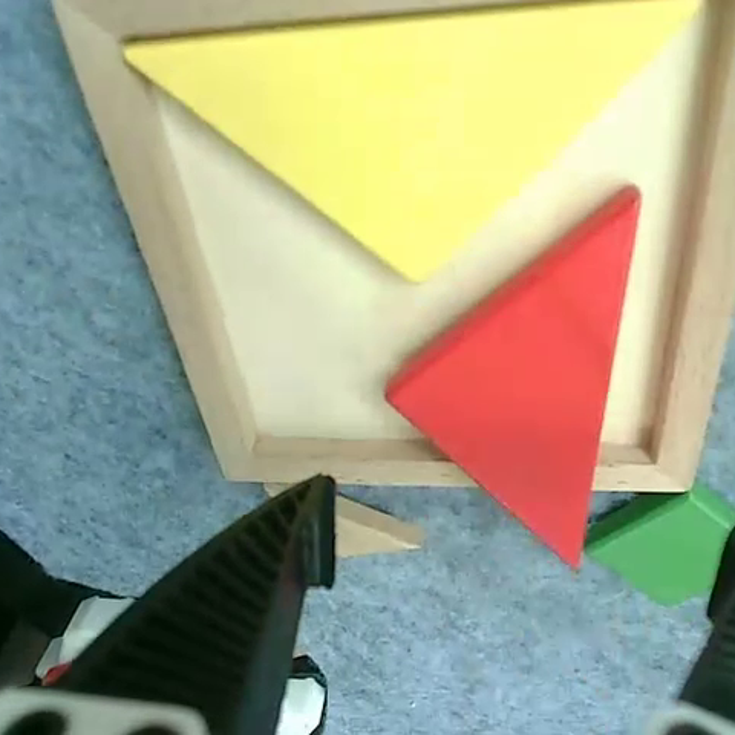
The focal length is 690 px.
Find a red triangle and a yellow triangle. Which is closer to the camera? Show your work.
Red triangle: at (535, 385), depth ≈ 15.3 cm
Yellow triangle: at (414, 123), depth ≈ 12.2 cm
Depths: 12.2 < 15.3
Closer to the camera: yellow triangle
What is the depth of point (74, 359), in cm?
18.1
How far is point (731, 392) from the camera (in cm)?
16.1
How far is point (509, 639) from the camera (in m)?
0.236
